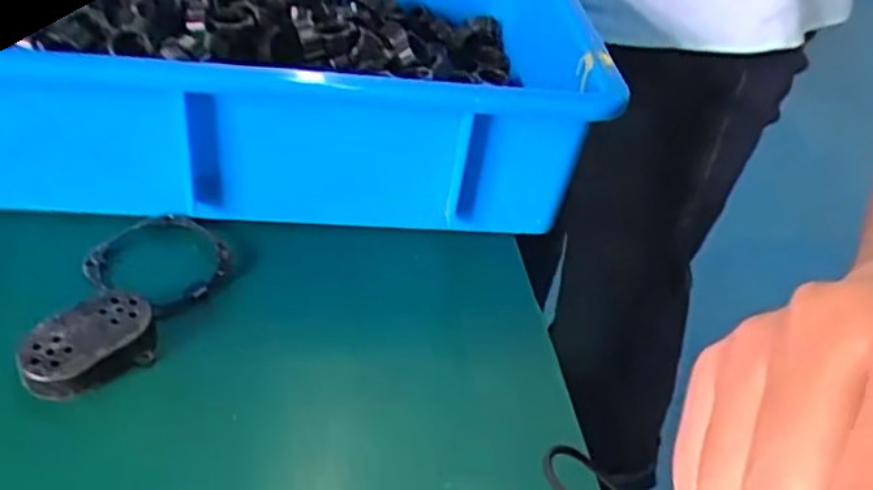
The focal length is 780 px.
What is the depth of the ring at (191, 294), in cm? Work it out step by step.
Endpoints: (83, 266), (232, 266)
Physical size: about 7.1 cm
Size in pixels = 232 - 83 = 149 px
Depth = focal length * physical size / size in pixels = 780 * 7.1 / 149 = 37.2 cm
